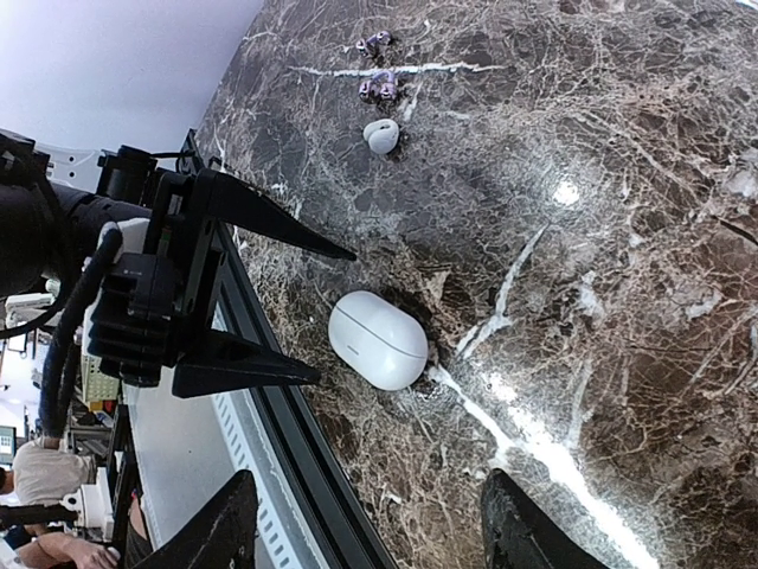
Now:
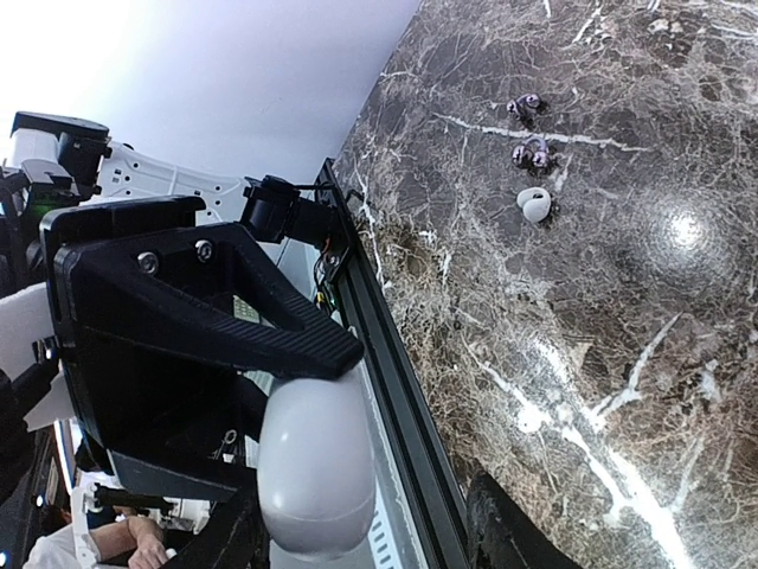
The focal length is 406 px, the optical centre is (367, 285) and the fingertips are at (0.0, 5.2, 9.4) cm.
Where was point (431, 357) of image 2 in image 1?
[287, 312]
